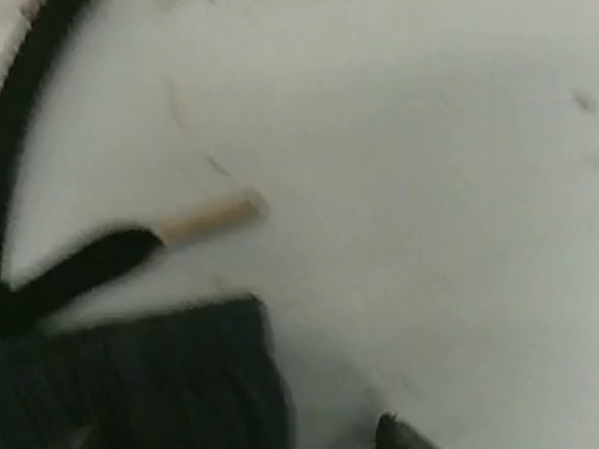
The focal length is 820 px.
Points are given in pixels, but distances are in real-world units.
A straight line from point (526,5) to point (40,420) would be 4 inches long.
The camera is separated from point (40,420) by 5 inches.
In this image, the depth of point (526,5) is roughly 5 inches.
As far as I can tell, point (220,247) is 6 inches from the camera.
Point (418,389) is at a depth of 6 inches.
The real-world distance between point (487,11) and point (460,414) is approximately 3 inches.
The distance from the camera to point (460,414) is 6 inches.
